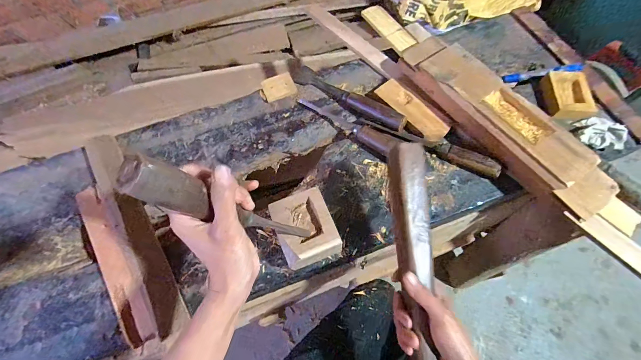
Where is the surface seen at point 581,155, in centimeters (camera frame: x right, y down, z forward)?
(39.4, -3.7, 43.6)

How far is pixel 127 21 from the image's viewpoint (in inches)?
46.86

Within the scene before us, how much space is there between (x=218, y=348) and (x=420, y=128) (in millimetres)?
474

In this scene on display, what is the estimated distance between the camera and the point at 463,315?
990mm

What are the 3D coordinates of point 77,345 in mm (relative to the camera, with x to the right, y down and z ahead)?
(-363, 247, 432)

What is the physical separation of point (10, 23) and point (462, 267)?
1858 mm

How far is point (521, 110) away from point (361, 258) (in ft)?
1.21

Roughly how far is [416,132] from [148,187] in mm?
459

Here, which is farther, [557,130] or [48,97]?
[48,97]

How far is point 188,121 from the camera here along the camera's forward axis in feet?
1.94

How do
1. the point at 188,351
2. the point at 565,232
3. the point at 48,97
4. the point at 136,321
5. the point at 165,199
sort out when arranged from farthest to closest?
the point at 48,97, the point at 565,232, the point at 136,321, the point at 188,351, the point at 165,199

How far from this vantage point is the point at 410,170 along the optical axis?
0.39 metres

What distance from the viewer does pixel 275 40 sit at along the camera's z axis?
1.23m

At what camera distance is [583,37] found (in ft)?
3.60

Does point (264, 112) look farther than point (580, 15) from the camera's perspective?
No

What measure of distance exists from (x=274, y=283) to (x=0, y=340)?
419 millimetres

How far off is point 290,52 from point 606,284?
1.48m

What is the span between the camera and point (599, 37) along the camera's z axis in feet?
3.49

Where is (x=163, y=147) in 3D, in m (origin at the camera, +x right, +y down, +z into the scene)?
(-0.309, -0.063, 0.567)

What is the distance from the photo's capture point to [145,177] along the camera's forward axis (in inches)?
8.37

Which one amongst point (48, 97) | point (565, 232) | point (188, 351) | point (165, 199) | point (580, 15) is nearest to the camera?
point (165, 199)

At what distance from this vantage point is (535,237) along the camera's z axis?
0.60 metres

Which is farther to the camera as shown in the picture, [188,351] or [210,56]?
[210,56]
